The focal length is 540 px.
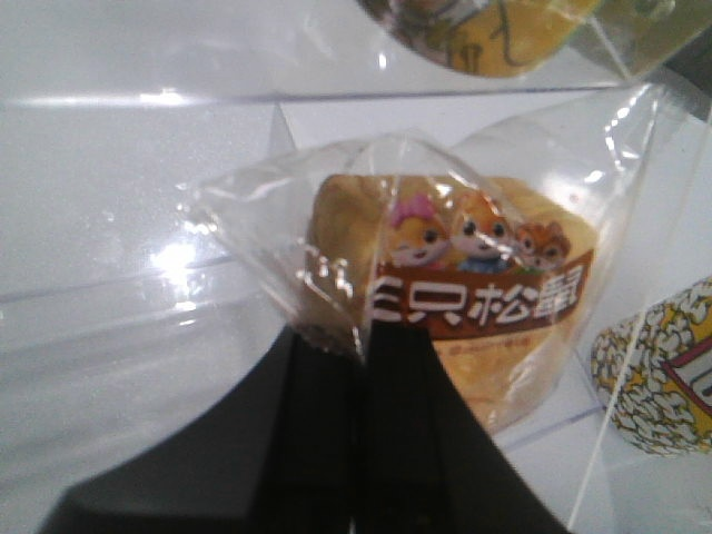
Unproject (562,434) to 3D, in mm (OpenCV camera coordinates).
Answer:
(123, 115, 330)

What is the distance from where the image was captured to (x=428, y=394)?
92 millimetres

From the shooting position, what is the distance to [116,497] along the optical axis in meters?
0.064

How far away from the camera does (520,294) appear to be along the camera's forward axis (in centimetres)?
13.1

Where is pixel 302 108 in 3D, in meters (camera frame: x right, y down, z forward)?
(-0.037, -0.089, 0.365)

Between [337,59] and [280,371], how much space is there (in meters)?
0.341

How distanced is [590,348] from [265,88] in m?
0.278

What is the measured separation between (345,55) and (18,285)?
265mm

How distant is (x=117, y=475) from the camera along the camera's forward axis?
69 millimetres

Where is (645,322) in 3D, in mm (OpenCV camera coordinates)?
(176, 48, 335)

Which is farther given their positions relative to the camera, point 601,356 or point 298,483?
point 601,356

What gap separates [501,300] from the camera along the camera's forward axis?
5.07 inches

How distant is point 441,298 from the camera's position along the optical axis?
0.395ft

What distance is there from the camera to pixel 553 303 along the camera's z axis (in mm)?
141

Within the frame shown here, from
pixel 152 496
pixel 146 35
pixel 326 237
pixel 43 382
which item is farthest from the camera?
pixel 146 35

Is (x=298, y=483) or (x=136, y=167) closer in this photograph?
(x=298, y=483)

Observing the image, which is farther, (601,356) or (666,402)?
(601,356)

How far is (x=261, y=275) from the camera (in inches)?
5.12

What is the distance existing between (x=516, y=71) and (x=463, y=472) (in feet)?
0.299

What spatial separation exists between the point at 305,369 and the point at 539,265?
6.5 centimetres

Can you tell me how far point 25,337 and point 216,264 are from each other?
91 millimetres

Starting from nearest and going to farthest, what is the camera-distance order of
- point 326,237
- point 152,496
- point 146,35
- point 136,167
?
point 152,496
point 326,237
point 136,167
point 146,35

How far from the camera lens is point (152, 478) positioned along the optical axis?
0.068 m
